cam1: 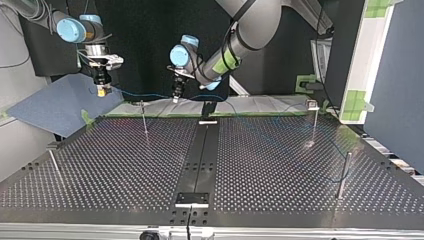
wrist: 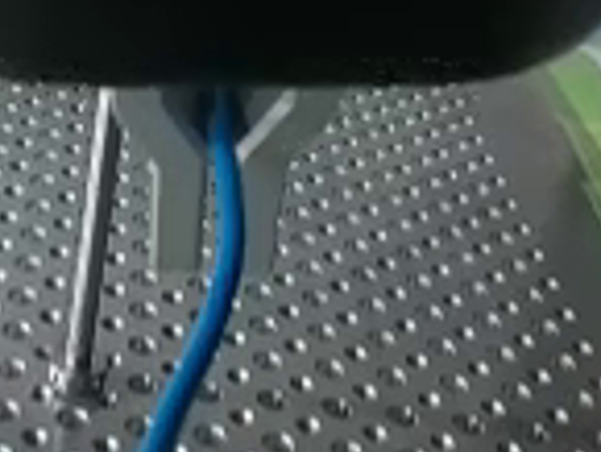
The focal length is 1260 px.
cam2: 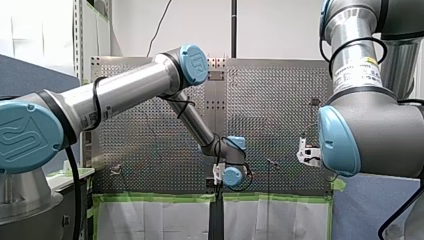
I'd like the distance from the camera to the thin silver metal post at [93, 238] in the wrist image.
roughly 349 mm
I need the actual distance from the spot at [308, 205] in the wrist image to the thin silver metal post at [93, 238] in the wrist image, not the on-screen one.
roughly 163 mm
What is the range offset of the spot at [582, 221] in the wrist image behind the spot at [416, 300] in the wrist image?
roughly 82 mm
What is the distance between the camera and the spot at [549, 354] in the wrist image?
roughly 440 mm
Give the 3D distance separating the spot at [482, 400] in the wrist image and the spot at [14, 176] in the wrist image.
roughly 191 mm
